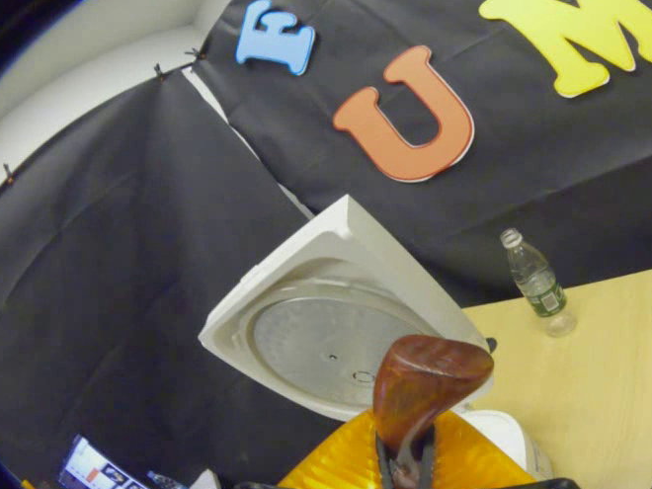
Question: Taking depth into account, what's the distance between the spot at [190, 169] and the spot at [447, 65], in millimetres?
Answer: 750

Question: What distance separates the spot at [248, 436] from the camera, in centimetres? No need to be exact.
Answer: 86

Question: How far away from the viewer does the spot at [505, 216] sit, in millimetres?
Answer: 609

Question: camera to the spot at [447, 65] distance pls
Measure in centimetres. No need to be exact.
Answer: 54

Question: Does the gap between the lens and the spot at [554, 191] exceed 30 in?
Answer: nope

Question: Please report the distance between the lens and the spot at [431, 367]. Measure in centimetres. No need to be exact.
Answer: 8

